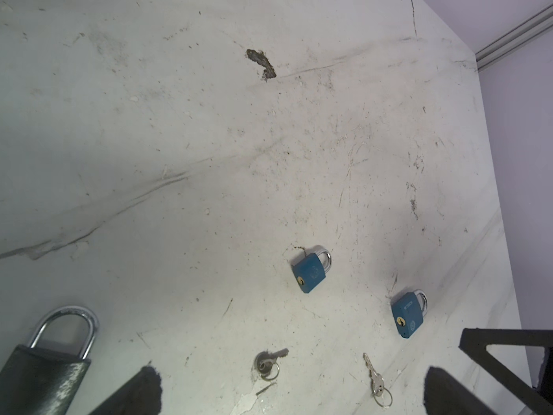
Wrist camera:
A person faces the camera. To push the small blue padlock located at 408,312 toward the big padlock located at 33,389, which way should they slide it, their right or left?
right
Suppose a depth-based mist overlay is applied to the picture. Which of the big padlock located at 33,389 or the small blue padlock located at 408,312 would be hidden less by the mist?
the big padlock
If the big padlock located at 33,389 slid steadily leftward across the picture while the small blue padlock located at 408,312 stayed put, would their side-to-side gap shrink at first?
no
